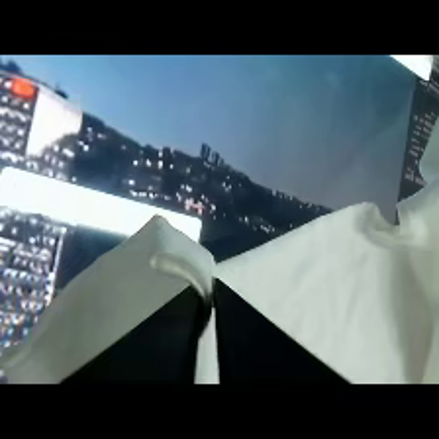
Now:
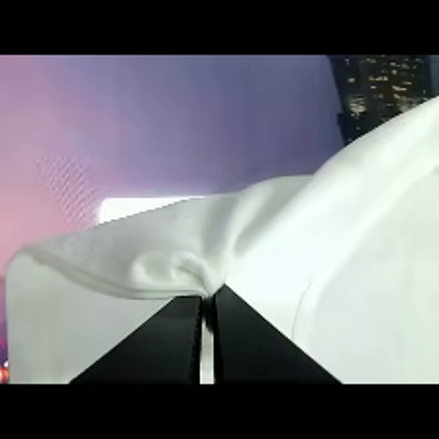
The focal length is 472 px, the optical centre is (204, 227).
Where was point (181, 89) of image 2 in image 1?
[239, 161]
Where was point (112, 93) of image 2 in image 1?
[173, 147]
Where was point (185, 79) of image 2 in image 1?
[245, 151]
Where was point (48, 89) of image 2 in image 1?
[107, 121]
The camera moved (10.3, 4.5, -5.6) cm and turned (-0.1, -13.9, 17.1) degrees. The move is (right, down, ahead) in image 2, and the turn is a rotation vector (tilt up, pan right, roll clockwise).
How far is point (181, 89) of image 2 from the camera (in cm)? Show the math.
Match in image 1: (239, 161)
Lens distortion: small
Corrected for the turn = (239, 161) rotated by (0.1, 13.9, -17.1) degrees = (334, 132)
Shift in x = 334 − 181 = 153 px
Pixels from centre = 334 − 204 = 130 px
Depth = (focal length × move right − pixels from centre × move ahead) ÷ shift = (472 × 10.3 − 130 × (-5.6)) ÷ 153 = (4861.6 − (-728)) ÷ 153 = 5589.6 ÷ 153 = 36.5 cm
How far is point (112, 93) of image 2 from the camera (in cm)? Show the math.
Match in image 1: (173, 147)
Lens distortion: small
Corrected for the turn = (173, 147) rotated by (0.1, 13.9, -17.1) degrees = (264, 141)
Shift in x = 264 − 112 = 152 px
Pixels from centre = 264 − 204 = 60 px
Depth = (focal length × move right − pixels from centre × move ahead) ÷ shift = (472 × 10.3 − 60 × (-5.6)) ÷ 152 = (4861.6 − (-336)) ÷ 152 = 5197.6 ÷ 152 = 34.2 cm
